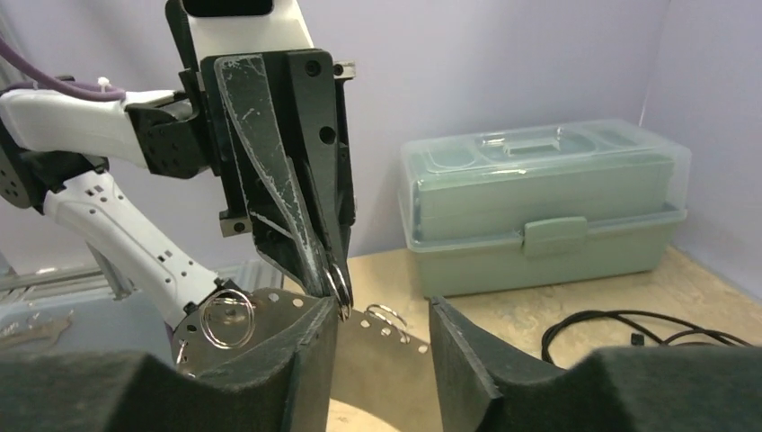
What's the span of the toolbox at pixel (541, 206) along its longest direction? Measure in inches. Format: JSON
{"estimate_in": 16.7}
I need the width of the toolbox at pixel (541, 206). Measure in inches. Format: JSON
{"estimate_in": 10.4}
What's the camera depth reading for the toolbox at pixel (541, 206)? Measure in inches. Format: JSON
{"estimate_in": 22.3}
